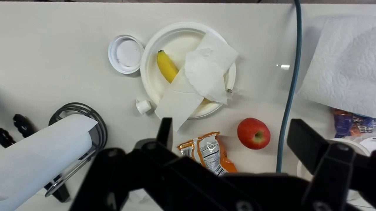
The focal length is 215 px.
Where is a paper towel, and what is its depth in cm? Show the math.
Pixel: (344, 64)
Edge pixels: (336, 18), (336, 108)
Size in pixels = 108 − 18 = 90 px
Physical size ≈ 17.0 cm
Distance = focal length × physical size / size in pixels = 215 × 17.0 / 90 = 40.6 cm
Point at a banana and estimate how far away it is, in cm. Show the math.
Pixel: (166, 66)
Edge pixels: (157, 53), (174, 78)
Size in pixels = √((174 − 157)² + (78 − 53)²) = 30 px
Physical size ≈ 6.8 cm
Distance = focal length × physical size / size in pixels = 215 × 6.8 / 30 = 48.7 cm
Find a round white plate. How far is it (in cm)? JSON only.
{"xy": [176, 40], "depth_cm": 50.6}
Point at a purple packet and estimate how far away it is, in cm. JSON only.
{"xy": [342, 122], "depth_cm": 48.0}
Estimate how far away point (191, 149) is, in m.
0.557
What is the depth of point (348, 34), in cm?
39.2
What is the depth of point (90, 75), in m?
0.573
